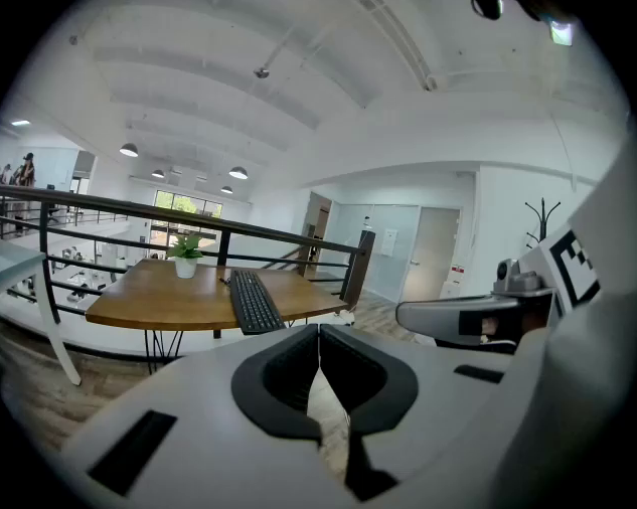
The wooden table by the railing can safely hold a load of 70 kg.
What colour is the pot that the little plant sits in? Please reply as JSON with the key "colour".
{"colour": "white"}
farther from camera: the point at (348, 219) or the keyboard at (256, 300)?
The point at (348, 219).
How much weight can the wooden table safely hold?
The wooden table can safely hold 70 kg.
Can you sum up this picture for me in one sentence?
A fisheye view past a gripper's black jaws shows a bright white upper-floor space with a wooden table beside a black railing, holding a potted plant and a keyboard.
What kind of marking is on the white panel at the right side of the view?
A black-and-white blocky square pattern
